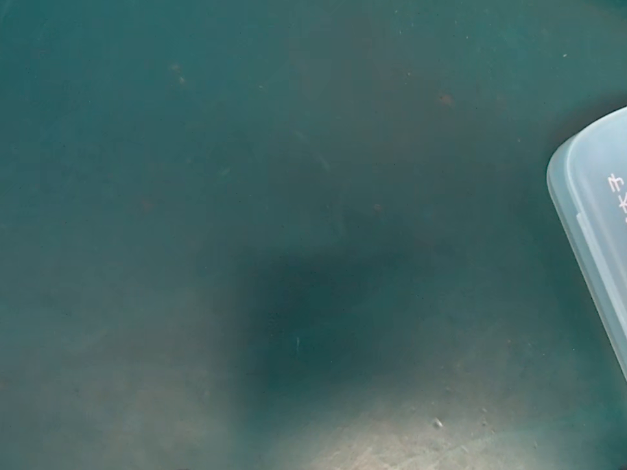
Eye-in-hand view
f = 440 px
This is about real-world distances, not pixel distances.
I'd like to know the distance between point column 136, row 103 and point column 228, row 341. A rough figure will do. Answer in a sentence.
Between point column 136, row 103 and point column 228, row 341, the distance is 9 cm.
How far from the camera would you say point column 156, row 434 is? A rough figure will do. Tell me briefly.
Point column 156, row 434 sits 16 cm from the camera.
i need the depth for point column 136, row 103
A rough figure will do. Answer in a sentence.
The z-distance from the camera to point column 136, row 103 is 18 cm.
